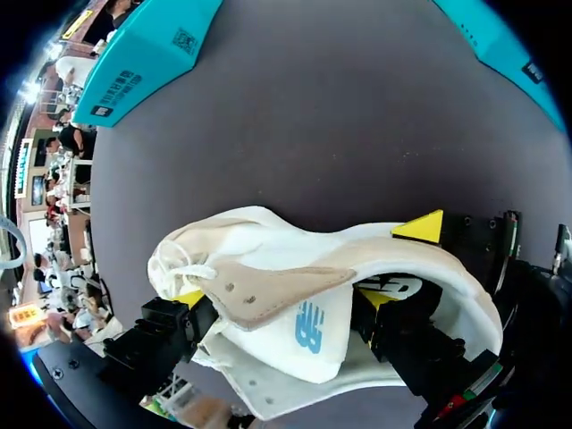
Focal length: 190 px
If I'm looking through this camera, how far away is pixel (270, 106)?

Its depth is about 16.2 centimetres.

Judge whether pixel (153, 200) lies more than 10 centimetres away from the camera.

yes

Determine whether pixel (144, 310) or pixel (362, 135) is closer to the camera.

Pixel (144, 310) is the nearer one.

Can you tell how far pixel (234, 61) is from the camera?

Looks like 17.0 centimetres.

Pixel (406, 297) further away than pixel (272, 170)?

no

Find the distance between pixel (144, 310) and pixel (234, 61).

Somewhere around 26.4 centimetres.

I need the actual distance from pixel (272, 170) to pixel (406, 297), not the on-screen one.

My estimate is 15.2 centimetres.

